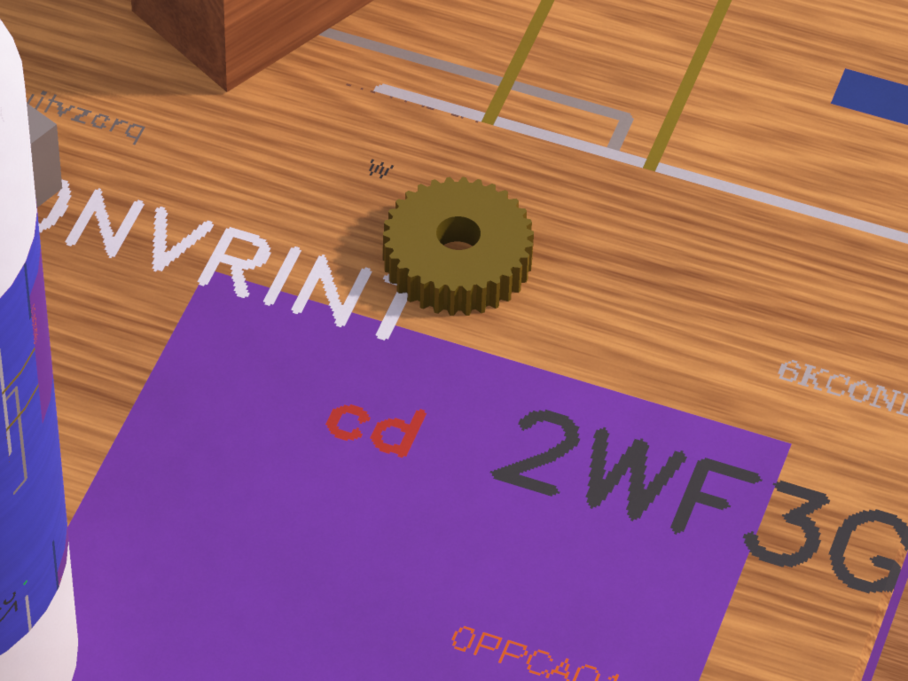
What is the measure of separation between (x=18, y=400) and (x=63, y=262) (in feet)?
0.585

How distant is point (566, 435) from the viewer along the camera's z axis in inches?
35.15

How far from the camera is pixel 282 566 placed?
2.843ft

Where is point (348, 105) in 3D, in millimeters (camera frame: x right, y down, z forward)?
(-27, -61, 960)

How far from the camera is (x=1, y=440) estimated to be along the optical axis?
750 millimetres

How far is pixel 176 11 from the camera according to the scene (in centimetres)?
95.8

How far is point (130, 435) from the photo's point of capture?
0.890 meters

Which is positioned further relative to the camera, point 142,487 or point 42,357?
point 142,487

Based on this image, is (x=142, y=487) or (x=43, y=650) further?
(x=142, y=487)

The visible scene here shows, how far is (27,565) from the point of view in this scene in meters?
0.789

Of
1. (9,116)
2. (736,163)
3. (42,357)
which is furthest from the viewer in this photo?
(736,163)

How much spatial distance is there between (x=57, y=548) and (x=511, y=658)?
4.47 inches

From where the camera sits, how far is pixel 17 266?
723 mm

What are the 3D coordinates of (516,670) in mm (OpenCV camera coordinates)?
(14, 76, 849)

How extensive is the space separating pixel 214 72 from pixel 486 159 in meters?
0.075

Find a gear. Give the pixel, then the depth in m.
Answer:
(452, 269), 0.913 m

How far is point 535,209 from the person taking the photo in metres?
0.938

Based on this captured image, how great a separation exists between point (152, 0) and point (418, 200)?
96 millimetres
